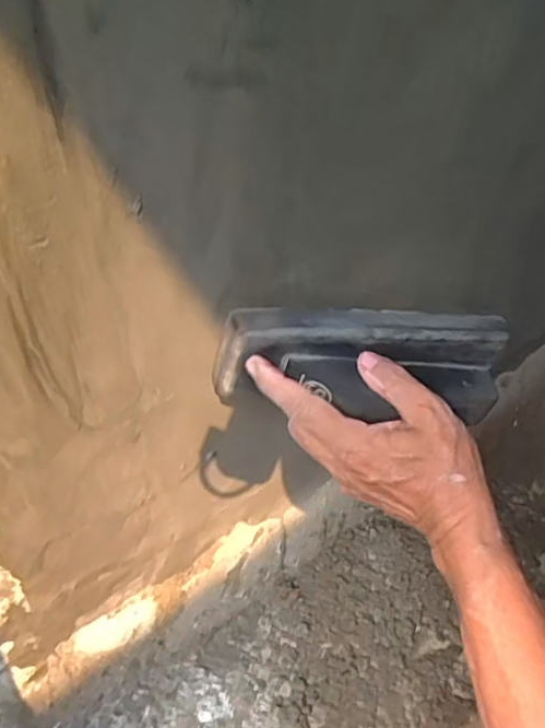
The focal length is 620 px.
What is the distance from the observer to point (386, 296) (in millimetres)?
530

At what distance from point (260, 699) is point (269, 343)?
1.304 ft

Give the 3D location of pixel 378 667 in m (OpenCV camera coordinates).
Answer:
(0.109, 0.304, 0.613)

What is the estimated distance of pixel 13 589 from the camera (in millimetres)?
453

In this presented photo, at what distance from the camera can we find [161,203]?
367 mm

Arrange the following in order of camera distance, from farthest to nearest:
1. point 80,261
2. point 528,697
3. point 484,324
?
point 484,324, point 80,261, point 528,697

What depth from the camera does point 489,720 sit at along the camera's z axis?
0.309 meters

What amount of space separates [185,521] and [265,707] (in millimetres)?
214

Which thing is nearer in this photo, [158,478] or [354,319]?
[354,319]

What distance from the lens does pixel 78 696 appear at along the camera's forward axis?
568mm

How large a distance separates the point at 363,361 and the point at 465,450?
0.285ft

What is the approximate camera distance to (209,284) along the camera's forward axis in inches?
16.37

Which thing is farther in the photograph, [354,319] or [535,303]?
[535,303]

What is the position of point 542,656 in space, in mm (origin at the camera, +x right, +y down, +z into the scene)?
(141, 152, 306)

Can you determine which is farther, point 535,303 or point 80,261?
point 535,303

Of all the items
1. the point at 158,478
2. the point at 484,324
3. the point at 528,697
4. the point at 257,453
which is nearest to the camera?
the point at 528,697

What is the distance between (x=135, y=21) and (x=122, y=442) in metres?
0.260

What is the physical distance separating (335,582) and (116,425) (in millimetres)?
364

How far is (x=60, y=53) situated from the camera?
0.977 ft

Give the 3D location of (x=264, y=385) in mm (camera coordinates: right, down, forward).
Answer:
(-3, 13, 382)

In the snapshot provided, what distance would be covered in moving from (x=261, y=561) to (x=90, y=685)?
18.3 cm

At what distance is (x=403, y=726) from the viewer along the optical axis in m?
0.570

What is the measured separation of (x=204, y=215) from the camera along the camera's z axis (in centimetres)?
38.9
